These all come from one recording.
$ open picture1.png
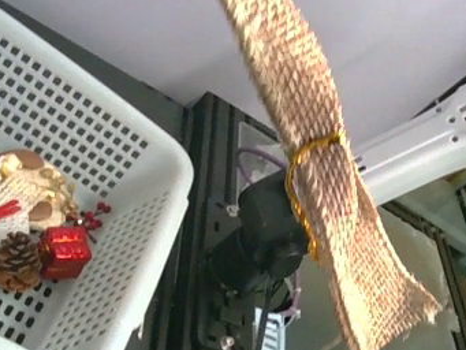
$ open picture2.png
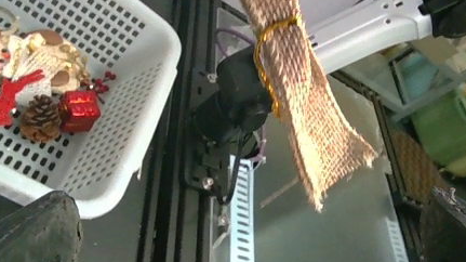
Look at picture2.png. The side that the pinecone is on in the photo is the left.
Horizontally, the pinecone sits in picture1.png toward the left.
